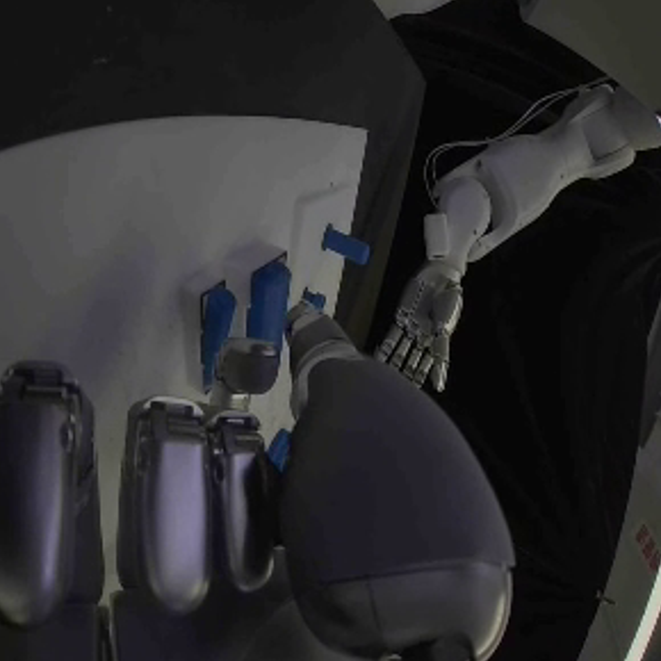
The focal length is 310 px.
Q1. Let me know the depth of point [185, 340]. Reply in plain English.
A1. The estimated depth of point [185, 340] from the camera is 6.4in.

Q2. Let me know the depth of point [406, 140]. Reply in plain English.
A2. The estimated depth of point [406, 140] from the camera is 24.2in.

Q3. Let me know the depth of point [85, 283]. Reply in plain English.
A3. The estimated depth of point [85, 283] from the camera is 3.7in.

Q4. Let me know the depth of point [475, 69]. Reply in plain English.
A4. The estimated depth of point [475, 69] from the camera is 41.4in.

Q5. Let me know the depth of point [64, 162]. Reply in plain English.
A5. The estimated depth of point [64, 162] from the camera is 2.9in.

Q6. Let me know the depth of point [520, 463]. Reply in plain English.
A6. The estimated depth of point [520, 463] from the camera is 33.3in.

